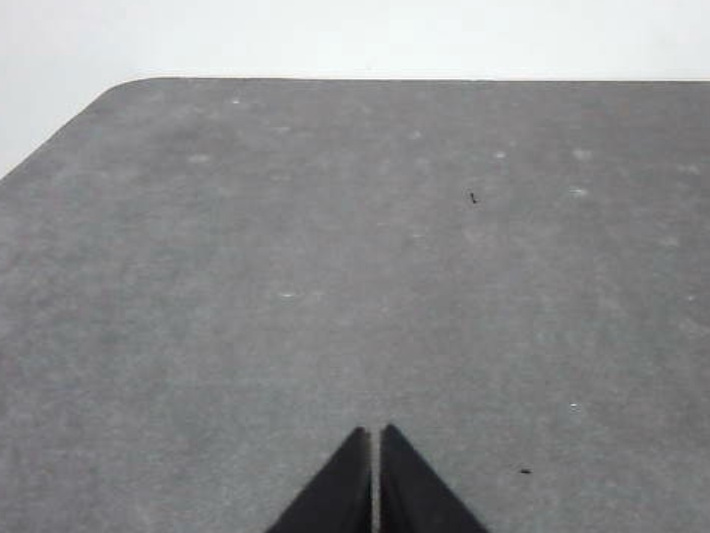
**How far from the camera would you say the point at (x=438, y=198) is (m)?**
0.466 m

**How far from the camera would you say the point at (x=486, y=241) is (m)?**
0.415 m

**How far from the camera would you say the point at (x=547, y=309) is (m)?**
0.353 m

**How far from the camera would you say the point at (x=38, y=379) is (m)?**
0.313 m

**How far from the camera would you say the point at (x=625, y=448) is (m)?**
0.271 m

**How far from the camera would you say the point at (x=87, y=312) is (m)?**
0.356 m

